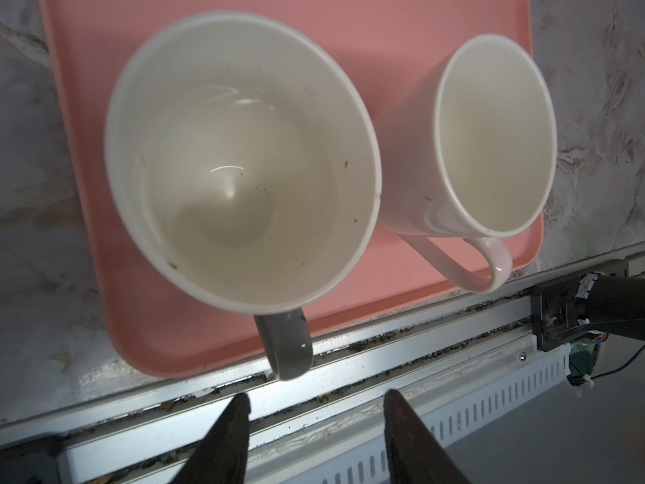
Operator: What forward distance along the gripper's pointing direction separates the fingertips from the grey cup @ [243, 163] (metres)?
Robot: About 0.093 m.
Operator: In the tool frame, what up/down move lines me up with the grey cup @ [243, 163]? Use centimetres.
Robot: 6.1 cm up.
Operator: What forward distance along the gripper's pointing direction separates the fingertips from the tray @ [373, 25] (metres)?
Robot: About 0.198 m.
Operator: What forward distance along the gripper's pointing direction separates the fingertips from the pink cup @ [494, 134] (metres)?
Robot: About 0.102 m.
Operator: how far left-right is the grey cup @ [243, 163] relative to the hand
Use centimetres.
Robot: 4.1 cm to the left.
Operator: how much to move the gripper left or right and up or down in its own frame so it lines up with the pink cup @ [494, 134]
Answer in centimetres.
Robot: 10.0 cm to the right; 7.4 cm up.
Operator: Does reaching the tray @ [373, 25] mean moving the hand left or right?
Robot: Right.
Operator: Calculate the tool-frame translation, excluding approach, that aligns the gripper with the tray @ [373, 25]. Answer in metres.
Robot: 0.044 m to the right; 0.139 m up.
